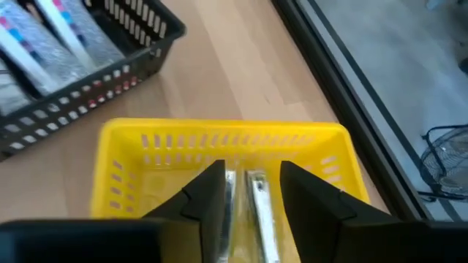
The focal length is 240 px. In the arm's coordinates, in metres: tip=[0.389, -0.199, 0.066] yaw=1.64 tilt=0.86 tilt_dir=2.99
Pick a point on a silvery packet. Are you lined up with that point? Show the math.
Silvery packet: at (259, 212)
Spot straight below the gripper: (221, 201)
Gap right in the image ~ 0.025 m
Gap up in the image ~ -0.009 m
Image right, in the arm's axes = (cos(yaw), sin(yaw)) = (cos(1.64), sin(1.64)) = (-0.069, 0.998)
Image up, in the arm's axes = (-sin(yaw), cos(yaw)) = (-0.998, -0.069)
Move = gap right * image right + gap up * image up = 0.025 * (-0.069, 0.998) + (-0.009) * (-0.998, -0.069) = (0.007, 0.026) m
New position = tip + move = (0.389, -0.199) + (0.007, 0.026) = (0.396, -0.173) m
Distance to move = sqrt(0.007**2 + 0.026**2) = 0.027 m
Lined up (within 0.02 m)? 0.027 >= 0.02, so no
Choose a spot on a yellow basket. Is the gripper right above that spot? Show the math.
Yellow basket: at (125, 156)
Spot straight below the gripper: (221, 201)
Gap right in the image ~ -0.065 m
Gap up in the image ~ 0.016 m
Image right, in the arm's axes = (cos(yaw), sin(yaw)) = (cos(1.64), sin(1.64)) = (-0.069, 0.998)
Image up, in the arm's axes = (-sin(yaw), cos(yaw)) = (-0.998, -0.069)
Move = gap right * image right + gap up * image up = -0.065 * (-0.069, 0.998) + 0.016 * (-0.998, -0.069) = (-0.011, -0.066) m
New position = tip + move = (0.389, -0.199) + (-0.011, -0.066) = (0.378, -0.265) m
Distance to move = sqrt((-0.011)**2 + (-0.066)**2) = 0.067 m
Lined up (within 0.02 m)? 0.067 >= 0.02, so no
